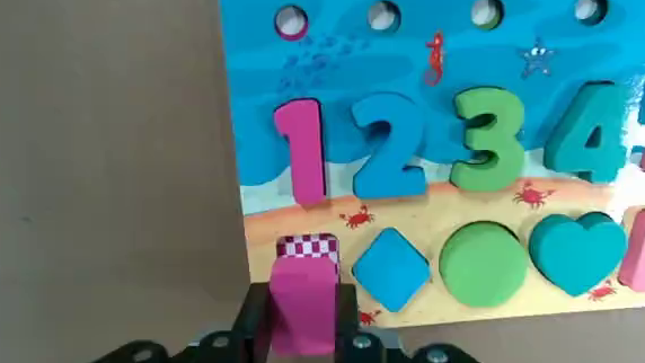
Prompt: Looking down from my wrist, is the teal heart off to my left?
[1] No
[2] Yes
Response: 1

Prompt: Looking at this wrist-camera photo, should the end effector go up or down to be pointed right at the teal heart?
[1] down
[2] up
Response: 2

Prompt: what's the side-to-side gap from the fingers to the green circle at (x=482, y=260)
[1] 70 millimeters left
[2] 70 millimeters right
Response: 2

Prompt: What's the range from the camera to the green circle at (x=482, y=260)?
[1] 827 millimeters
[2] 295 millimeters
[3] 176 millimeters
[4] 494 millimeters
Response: 3

